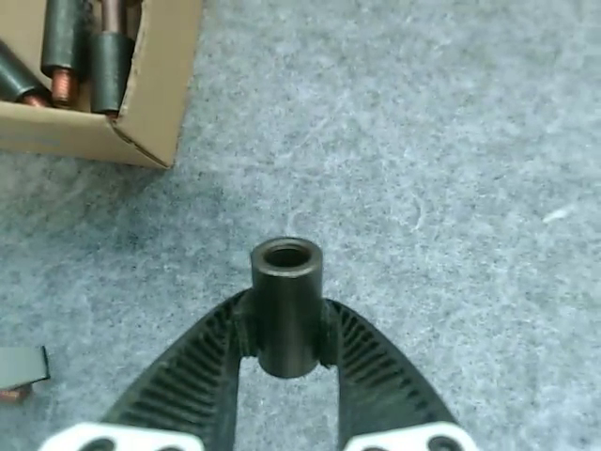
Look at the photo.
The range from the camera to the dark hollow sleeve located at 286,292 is 0.11m.
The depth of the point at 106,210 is 0.18m.
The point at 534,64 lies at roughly 0.18m from the camera.
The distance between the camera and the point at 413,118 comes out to 0.18m.
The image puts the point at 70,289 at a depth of 0.18m.
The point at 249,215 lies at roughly 0.18m from the camera.
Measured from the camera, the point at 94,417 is 0.17m away.
